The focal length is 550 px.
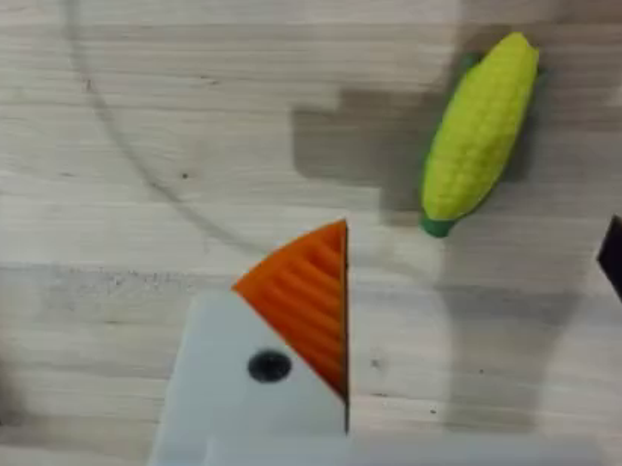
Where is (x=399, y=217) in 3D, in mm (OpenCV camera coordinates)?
(47, -8, 288)

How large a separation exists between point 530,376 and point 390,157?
154mm

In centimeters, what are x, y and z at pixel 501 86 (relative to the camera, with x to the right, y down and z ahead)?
(7.1, -5.4, 20.2)

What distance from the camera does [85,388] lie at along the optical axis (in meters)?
0.38

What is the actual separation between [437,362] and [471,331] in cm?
3.0

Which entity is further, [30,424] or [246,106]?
[30,424]

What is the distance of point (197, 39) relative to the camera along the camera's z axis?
0.28m

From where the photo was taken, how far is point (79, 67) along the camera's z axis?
290mm

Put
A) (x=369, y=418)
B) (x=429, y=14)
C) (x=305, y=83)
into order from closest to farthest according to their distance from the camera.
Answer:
(x=429, y=14)
(x=305, y=83)
(x=369, y=418)

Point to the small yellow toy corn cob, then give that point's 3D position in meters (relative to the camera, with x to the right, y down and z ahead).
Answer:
(477, 127), at (0.063, -0.040, 0.207)

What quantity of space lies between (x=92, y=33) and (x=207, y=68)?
0.06 meters

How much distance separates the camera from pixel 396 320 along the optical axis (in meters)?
0.31

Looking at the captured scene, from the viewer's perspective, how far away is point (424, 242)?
29.4 centimetres

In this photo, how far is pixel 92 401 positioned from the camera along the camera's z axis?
1.267 feet

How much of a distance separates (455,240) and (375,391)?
0.364 ft

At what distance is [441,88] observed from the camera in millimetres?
260

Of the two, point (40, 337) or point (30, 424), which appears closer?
point (40, 337)

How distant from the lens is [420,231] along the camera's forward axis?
0.29m
